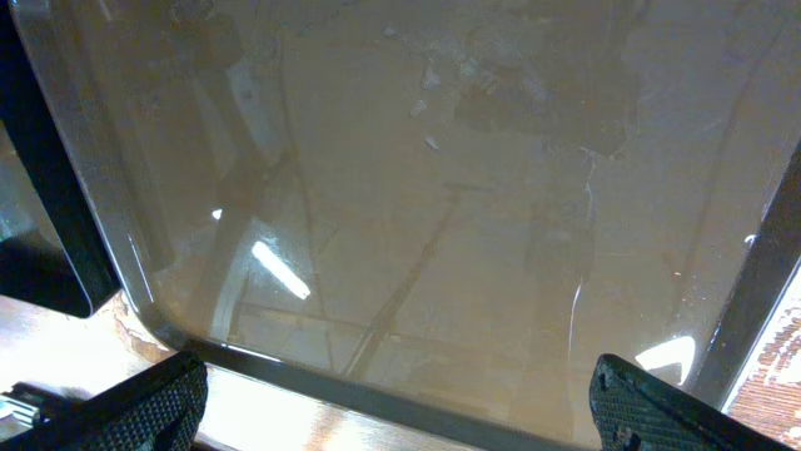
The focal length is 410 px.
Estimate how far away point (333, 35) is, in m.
0.198
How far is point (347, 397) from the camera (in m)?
0.305
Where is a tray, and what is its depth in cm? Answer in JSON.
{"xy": [437, 187], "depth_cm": 21.2}
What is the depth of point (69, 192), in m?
0.279
